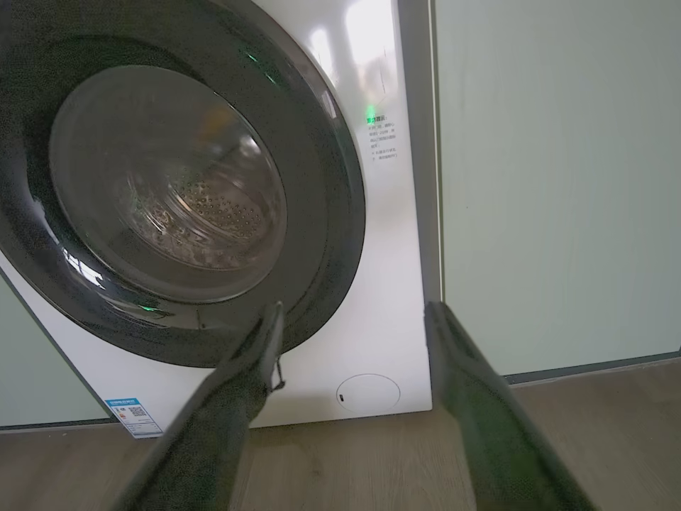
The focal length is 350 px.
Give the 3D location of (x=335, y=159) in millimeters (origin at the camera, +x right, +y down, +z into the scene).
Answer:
(-6, -101, 366)

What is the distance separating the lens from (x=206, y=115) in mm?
394

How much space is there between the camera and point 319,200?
1.297 feet

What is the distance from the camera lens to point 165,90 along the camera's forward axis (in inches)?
14.92

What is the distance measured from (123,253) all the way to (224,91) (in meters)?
0.28

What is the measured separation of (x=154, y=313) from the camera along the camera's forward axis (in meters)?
0.51

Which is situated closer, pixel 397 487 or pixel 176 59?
pixel 176 59

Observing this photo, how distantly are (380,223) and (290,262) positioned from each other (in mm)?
124

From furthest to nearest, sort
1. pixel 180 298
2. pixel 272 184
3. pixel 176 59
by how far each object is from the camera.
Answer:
pixel 180 298
pixel 272 184
pixel 176 59

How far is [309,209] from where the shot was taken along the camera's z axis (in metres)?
0.41

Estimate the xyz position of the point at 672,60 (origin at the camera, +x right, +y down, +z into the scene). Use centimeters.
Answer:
(35.1, -20.7, 34.5)

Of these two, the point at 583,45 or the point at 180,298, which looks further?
the point at 180,298

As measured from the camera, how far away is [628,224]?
17.24 inches

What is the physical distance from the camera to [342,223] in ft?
1.30

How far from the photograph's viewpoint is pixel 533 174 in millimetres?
413

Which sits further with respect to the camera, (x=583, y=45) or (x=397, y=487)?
(x=397, y=487)

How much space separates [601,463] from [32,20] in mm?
882

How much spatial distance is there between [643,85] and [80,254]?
2.351ft

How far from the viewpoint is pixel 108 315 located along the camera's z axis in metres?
0.51

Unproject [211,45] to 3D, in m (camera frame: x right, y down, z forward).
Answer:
(-0.122, -0.198, 0.328)

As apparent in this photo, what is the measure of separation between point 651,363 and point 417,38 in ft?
2.26

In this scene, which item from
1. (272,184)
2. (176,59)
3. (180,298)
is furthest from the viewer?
(180,298)

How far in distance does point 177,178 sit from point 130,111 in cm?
8.6
